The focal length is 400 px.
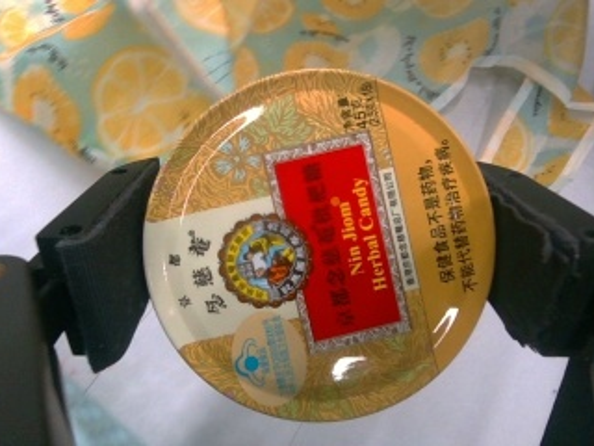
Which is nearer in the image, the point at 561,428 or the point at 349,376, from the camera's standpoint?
the point at 349,376

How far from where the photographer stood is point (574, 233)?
0.208 ft

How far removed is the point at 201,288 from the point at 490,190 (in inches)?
2.25

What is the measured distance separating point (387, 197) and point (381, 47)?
0.775ft

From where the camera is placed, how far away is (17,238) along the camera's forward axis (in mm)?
197

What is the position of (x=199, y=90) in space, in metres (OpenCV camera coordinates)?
(-0.056, -0.076, 0.228)

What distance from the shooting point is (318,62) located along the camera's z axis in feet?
0.866

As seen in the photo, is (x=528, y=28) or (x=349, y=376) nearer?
(x=349, y=376)

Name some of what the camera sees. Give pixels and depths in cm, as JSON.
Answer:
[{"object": "round yellow candy tin", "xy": [318, 244], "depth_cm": 7.0}]

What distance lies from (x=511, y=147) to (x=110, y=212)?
26.5 centimetres

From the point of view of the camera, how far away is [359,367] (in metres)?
0.071

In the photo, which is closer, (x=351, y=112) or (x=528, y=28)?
(x=351, y=112)

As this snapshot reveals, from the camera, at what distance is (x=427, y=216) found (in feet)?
0.234

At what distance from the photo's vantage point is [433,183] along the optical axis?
71mm

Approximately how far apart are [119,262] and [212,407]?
0.142m

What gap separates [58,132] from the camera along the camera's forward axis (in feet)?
0.683

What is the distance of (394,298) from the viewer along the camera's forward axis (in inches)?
2.81

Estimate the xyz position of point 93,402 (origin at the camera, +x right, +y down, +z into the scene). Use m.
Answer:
(-0.092, 0.081, 0.178)
